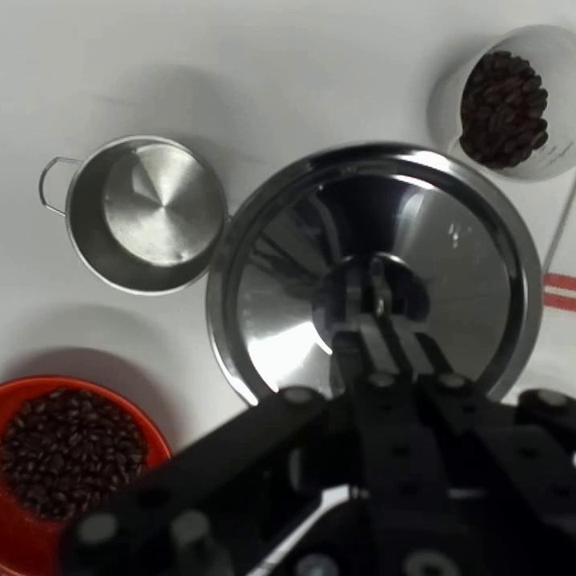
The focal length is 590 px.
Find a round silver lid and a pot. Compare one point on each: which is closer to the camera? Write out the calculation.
Round silver lid: at (462, 256), depth ≈ 17.9 cm
Pot: at (162, 209), depth ≈ 37.6 cm
Comparison: 17.9 < 37.6
Closer to the camera: round silver lid
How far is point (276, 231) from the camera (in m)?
0.180
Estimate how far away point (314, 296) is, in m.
0.183
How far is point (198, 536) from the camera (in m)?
0.086
